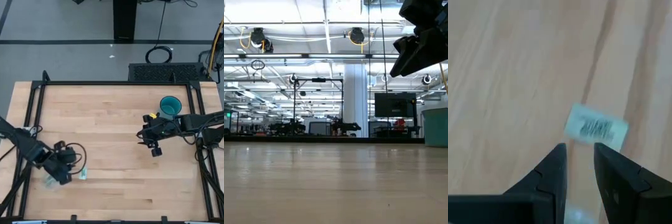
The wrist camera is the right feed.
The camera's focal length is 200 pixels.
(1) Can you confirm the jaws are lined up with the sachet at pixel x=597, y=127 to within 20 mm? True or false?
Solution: False
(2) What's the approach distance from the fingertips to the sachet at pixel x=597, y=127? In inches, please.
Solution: The along-axis distance from the fingertips to the sachet at pixel x=597, y=127 works out to 3 in.
